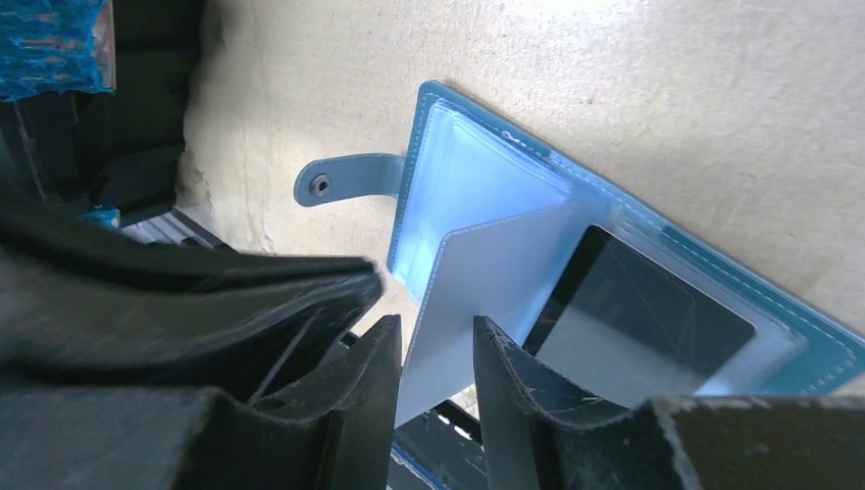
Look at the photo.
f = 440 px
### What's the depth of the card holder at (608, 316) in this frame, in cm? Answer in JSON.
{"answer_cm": 14.7}

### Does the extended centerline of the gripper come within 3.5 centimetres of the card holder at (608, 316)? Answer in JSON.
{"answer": false}

